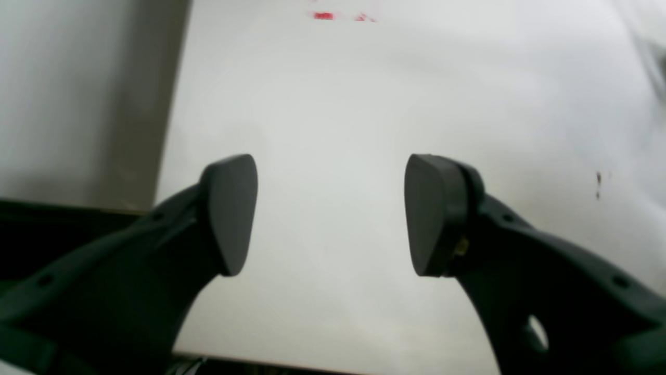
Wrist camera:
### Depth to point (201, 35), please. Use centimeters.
32 centimeters.

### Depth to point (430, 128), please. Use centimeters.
27 centimeters.

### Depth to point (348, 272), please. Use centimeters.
26 centimeters.

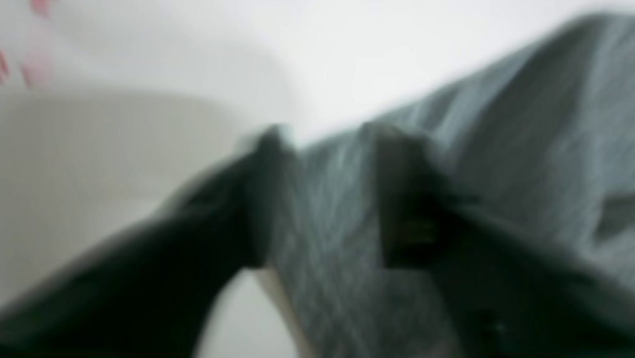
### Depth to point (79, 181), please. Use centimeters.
13 centimeters.

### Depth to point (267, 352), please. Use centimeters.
15 centimeters.

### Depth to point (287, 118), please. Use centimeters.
14 centimeters.

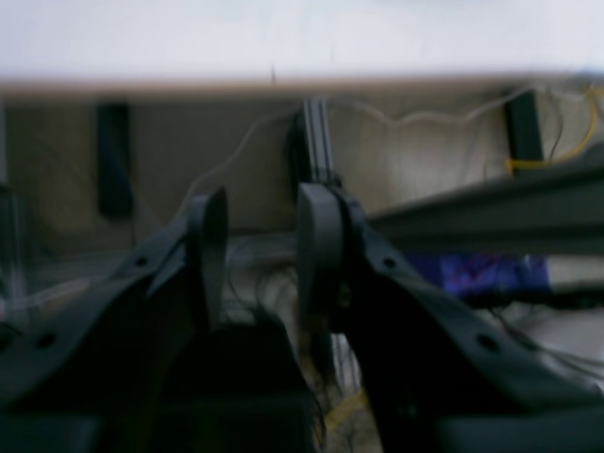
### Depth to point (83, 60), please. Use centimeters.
18 centimeters.

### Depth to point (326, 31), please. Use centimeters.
20 centimeters.

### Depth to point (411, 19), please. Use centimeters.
21 centimeters.

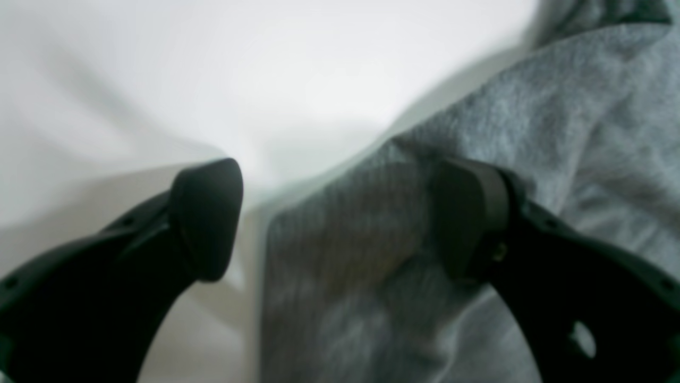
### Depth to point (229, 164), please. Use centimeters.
9 centimeters.

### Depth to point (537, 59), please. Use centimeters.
10 centimeters.

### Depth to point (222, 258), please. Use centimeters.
9 centimeters.

